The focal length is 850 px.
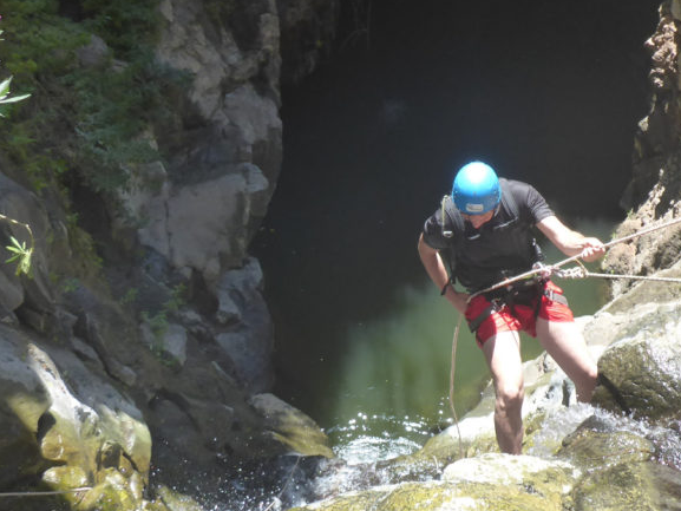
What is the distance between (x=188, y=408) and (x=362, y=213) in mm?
6581

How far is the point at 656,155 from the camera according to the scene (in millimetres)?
11449

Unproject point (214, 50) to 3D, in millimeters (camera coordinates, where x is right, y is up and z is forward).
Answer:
(-1639, 2709, 11563)

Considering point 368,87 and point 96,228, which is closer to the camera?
point 96,228

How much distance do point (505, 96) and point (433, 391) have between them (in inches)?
327

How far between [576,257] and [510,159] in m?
9.66

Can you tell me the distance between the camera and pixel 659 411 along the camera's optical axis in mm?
5630

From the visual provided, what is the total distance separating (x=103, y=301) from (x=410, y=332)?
4.50 m

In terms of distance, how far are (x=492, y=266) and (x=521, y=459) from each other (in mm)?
1261

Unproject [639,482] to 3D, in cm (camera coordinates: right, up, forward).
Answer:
(174, -132, 476)

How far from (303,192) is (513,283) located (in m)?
9.22

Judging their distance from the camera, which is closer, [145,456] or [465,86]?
[145,456]

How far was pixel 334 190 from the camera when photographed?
14435 mm

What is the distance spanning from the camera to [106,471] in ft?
19.1

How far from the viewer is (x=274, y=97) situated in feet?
42.2

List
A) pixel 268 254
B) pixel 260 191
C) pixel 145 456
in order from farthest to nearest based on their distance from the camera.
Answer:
1. pixel 268 254
2. pixel 260 191
3. pixel 145 456

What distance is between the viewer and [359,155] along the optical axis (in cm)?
1537

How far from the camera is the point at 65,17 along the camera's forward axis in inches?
385

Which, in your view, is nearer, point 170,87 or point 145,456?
point 145,456

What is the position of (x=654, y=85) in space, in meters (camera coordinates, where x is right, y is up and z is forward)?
(4.52, 2.46, 11.86)

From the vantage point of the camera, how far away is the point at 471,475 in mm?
4775

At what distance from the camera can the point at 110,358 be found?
23.8 ft

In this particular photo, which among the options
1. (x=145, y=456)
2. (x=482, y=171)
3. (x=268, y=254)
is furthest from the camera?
(x=268, y=254)
